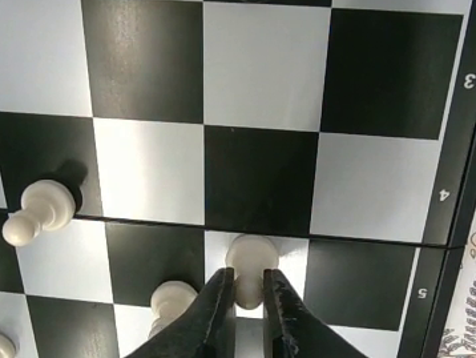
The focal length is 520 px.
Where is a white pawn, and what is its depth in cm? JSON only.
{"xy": [48, 201], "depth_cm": 15.1}
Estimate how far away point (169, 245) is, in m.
0.163
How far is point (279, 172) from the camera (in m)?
0.148
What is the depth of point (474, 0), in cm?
12.2
